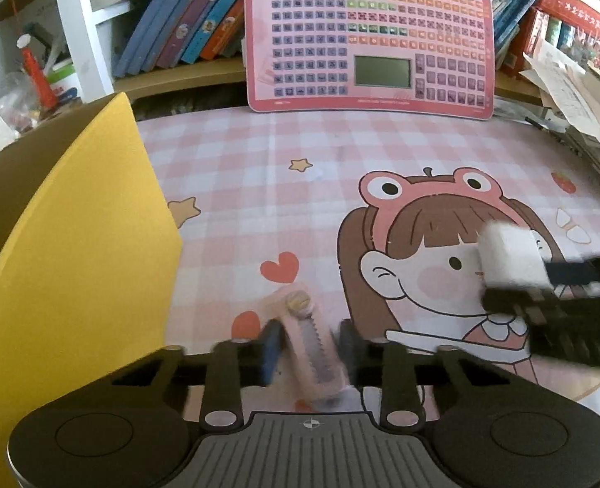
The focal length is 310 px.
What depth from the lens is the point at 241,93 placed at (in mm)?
379

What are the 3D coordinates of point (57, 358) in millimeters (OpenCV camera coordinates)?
(-83, 37, 75)

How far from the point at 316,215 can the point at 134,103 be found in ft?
1.223

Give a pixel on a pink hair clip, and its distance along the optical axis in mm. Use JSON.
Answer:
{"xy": [312, 340], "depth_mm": 138}

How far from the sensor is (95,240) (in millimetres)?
109

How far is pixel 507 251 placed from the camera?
6.33 inches

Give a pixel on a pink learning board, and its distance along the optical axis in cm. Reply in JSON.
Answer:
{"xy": [370, 36], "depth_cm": 29.5}

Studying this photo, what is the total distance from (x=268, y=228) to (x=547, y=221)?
24.9 centimetres

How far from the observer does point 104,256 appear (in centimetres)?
11.5

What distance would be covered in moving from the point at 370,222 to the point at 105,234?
0.561 ft

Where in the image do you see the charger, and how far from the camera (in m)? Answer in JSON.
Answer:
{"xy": [507, 252], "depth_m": 0.160}

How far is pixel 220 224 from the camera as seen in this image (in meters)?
0.224

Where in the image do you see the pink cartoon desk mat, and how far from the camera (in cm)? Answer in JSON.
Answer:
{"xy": [237, 198], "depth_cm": 24.2}

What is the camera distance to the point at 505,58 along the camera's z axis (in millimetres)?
367

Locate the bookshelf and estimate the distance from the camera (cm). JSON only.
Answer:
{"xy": [187, 19], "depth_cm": 33.1}

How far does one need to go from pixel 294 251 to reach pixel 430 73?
288mm

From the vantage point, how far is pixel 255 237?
21.4 cm

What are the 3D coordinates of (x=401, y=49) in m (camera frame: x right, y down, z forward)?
(0.117, -0.231, 0.301)

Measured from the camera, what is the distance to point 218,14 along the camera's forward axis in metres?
0.329

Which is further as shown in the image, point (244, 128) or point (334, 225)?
point (244, 128)

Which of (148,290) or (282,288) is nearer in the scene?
(148,290)

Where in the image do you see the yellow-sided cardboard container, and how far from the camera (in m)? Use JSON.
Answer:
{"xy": [83, 236], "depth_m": 0.101}
